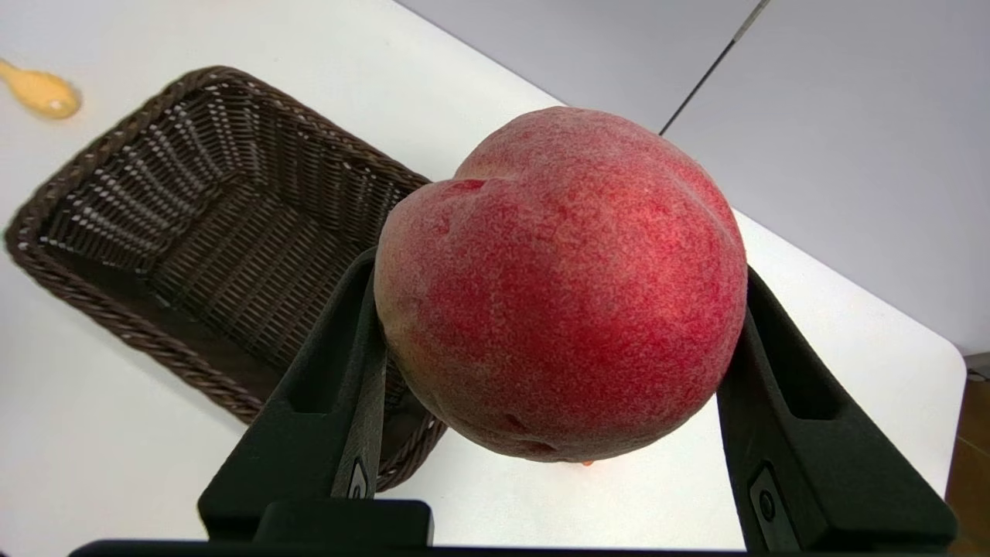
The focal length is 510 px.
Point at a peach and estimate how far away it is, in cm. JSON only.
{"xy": [561, 261], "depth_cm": 8.1}
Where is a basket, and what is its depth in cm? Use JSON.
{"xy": [194, 233], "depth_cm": 42.2}
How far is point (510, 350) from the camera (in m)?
0.081
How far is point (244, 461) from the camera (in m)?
0.073
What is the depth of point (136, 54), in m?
0.483
